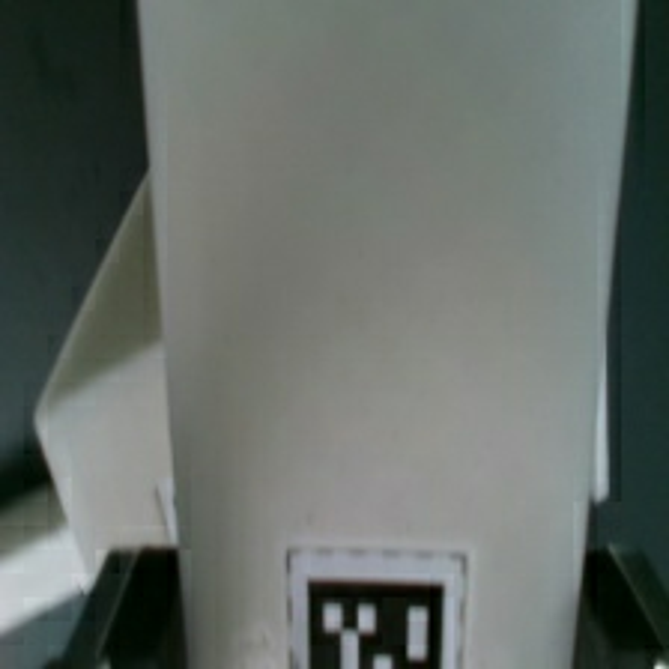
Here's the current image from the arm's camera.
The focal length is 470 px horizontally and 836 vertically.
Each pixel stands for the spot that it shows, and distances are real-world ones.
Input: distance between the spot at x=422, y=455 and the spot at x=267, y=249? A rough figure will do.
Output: Roughly 1 in.
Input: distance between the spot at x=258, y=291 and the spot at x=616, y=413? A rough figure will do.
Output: Roughly 11 in.
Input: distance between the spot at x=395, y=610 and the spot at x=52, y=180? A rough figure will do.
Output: Roughly 8 in.
